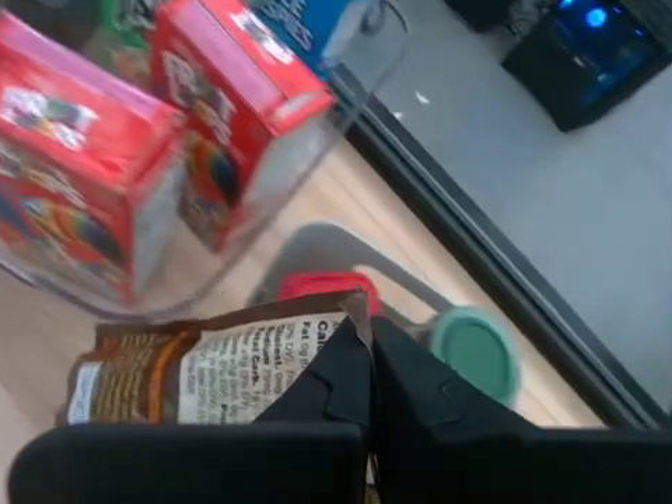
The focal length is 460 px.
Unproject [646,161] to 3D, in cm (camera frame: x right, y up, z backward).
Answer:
(162.3, 47.3, -238.1)

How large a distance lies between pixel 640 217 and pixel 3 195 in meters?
2.519

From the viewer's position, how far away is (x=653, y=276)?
1.999m

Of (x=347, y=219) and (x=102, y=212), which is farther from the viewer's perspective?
(x=347, y=219)

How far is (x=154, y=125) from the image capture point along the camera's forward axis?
6.33 inches

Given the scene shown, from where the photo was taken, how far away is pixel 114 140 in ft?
0.506

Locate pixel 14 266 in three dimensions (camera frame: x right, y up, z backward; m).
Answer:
(-0.171, -0.008, -0.237)

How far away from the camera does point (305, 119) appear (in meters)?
0.193

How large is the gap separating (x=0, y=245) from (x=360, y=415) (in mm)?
256

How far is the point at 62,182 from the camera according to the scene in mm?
163

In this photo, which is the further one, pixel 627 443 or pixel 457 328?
pixel 457 328

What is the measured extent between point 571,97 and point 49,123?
2403 millimetres

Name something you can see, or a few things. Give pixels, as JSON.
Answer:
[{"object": "clear tray", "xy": [304, 177]}]

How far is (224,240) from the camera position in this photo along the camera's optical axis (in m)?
0.264

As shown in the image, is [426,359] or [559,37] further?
[559,37]

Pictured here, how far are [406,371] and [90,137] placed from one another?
13.5 cm

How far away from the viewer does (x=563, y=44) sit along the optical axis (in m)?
2.048

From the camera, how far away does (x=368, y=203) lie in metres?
0.350
